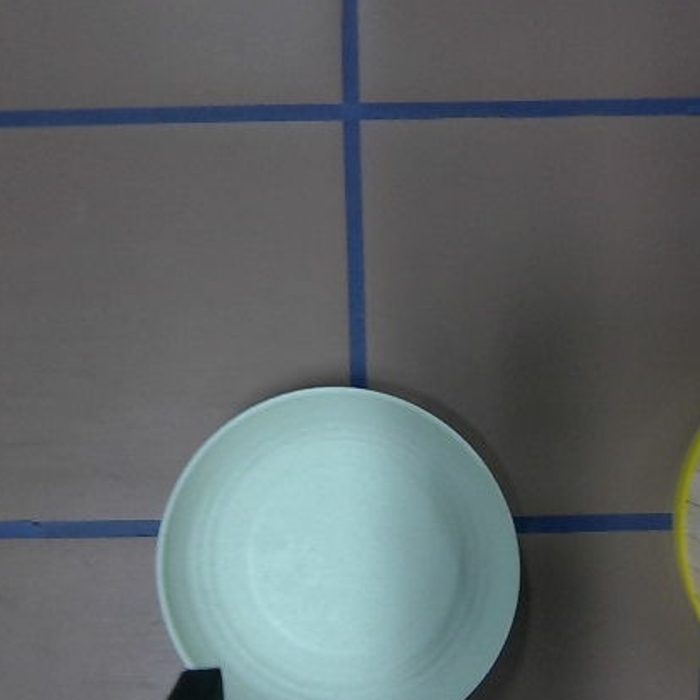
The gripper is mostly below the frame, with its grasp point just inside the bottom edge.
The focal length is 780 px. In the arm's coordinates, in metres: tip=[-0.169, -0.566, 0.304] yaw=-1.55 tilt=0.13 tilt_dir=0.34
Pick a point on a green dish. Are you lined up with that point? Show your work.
Green dish: at (337, 552)
Spot straight below the gripper: (438, 510)
Error right in the image: about -0.060 m
Error up in the image: about -0.025 m
Image right, in the arm's axes = (cos(yaw), sin(yaw)) = (cos(-1.55), sin(-1.55)) = (0.021, -1.000)
Image up, in the arm's axes = (-sin(yaw), cos(yaw)) = (1.000, 0.021)
Move = error right * image right + error up * image up = -0.060 * (0.021, -1.000) + (-0.025) * (1.000, 0.021) = (-0.026, 0.059) m
New position = tip + move = (-0.169, -0.566) + (-0.026, 0.059) = (-0.195, -0.507) m
Length of the move = sqrt((-0.026)^2 + 0.059^2) = 0.064 m
Lined up (within 0.02 m)? 0.064 >= 0.02, so no
